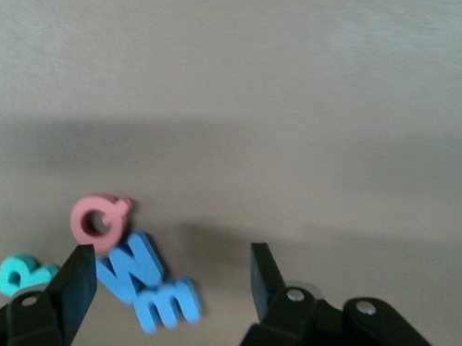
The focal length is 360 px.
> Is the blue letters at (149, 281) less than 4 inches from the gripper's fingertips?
yes
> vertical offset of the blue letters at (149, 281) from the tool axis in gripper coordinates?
1.4 inches down
